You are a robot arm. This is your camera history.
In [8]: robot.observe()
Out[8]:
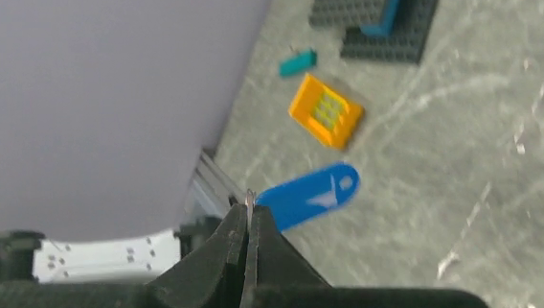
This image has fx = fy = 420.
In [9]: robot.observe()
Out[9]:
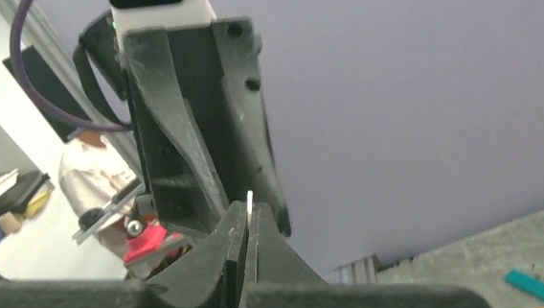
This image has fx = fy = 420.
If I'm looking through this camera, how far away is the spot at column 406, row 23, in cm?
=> 68.2 cm
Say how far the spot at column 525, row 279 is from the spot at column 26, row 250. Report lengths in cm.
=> 278.7 cm
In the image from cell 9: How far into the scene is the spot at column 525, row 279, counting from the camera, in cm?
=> 65.7 cm
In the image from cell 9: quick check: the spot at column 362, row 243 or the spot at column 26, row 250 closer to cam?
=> the spot at column 362, row 243
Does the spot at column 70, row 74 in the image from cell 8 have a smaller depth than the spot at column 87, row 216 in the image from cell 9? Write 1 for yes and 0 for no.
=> 1
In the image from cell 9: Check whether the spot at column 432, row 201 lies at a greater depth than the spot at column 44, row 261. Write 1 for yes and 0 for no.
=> 0
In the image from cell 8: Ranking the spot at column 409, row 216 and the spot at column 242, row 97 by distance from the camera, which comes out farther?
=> the spot at column 242, row 97
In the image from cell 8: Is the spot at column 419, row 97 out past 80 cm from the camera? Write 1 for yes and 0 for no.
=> 0
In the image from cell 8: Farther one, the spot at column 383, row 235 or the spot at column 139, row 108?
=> the spot at column 139, row 108
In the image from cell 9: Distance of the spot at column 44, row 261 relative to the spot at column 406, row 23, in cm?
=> 275.4 cm
